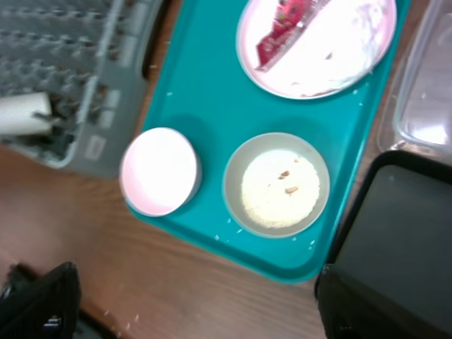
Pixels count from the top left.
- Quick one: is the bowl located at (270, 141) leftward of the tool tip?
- No.
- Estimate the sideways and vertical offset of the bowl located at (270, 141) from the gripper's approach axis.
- 3.5 in right / 2.2 in down.
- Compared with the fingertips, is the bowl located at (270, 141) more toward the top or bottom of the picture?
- Top.
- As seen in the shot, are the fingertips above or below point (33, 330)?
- Above.
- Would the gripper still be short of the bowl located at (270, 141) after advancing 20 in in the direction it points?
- No.
